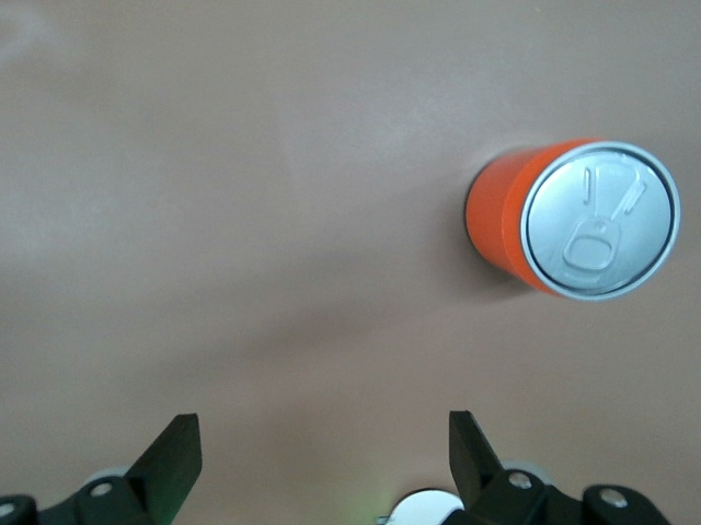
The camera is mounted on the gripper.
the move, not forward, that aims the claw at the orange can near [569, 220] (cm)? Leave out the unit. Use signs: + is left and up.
[-24, 7]
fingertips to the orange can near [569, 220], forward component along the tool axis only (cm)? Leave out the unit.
28
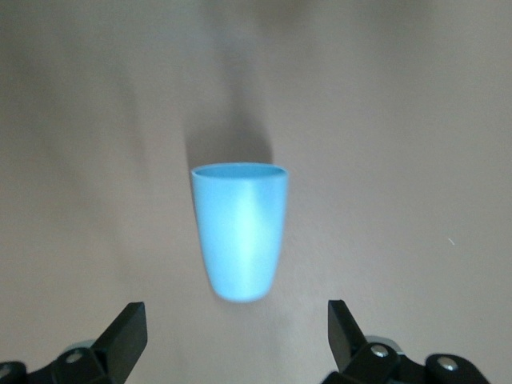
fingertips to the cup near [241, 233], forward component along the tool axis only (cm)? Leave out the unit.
7
